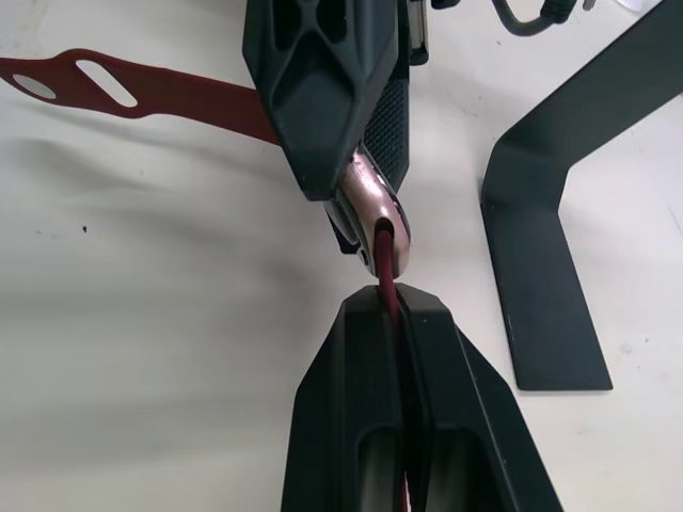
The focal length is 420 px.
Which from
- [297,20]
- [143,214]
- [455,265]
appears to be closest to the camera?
[297,20]

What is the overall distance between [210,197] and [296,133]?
97 millimetres

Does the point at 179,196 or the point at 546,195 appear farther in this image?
the point at 546,195

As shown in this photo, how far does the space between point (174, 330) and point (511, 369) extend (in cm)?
14.1

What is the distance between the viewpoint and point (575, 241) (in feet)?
0.814

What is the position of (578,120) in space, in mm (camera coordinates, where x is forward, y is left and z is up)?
(201, -114, 66)

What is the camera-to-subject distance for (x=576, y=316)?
0.215 metres

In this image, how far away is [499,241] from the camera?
0.216 m

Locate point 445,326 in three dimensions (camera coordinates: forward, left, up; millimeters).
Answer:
(74, -18, -12)

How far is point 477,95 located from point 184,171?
197mm

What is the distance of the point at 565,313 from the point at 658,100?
10.8 cm

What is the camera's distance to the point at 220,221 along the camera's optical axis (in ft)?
0.510

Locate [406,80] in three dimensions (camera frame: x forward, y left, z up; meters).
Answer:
(0.113, -0.017, 0.047)

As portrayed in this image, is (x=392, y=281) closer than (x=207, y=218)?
Yes

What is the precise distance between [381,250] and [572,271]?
0.611ft

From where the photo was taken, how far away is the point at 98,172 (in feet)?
0.476

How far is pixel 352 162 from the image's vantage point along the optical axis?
7.9cm

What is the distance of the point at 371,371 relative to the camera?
0.215 ft

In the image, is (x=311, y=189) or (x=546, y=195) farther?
(x=546, y=195)

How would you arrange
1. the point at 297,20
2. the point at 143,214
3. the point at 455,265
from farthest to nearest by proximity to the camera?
1. the point at 455,265
2. the point at 143,214
3. the point at 297,20

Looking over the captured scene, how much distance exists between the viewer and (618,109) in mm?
195

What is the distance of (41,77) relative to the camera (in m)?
0.123
